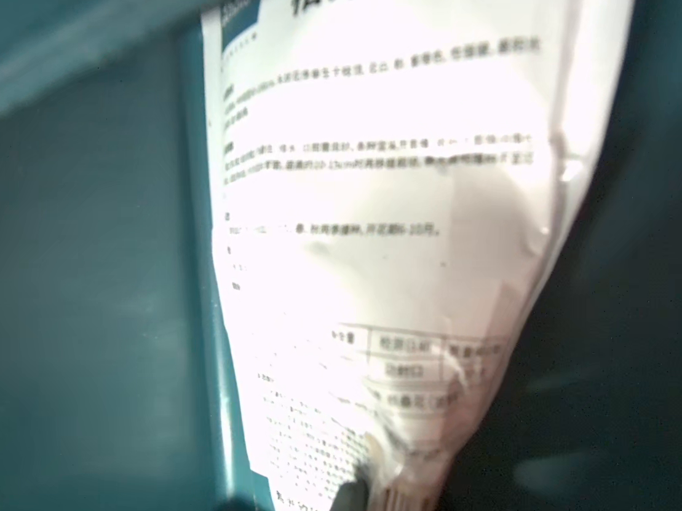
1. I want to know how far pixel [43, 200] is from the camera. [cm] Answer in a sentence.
The camera is separated from pixel [43, 200] by 10.7 cm.
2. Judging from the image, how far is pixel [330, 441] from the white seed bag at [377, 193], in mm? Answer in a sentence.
The distance of pixel [330, 441] from the white seed bag at [377, 193] is about 61 mm.
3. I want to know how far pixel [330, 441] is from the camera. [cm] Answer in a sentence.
Pixel [330, 441] sits 10.6 cm from the camera.
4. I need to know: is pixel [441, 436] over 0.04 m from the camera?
Yep
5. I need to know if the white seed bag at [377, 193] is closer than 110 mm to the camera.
Yep
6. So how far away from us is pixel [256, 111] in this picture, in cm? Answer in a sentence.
The camera sees pixel [256, 111] at a depth of 9.7 cm.
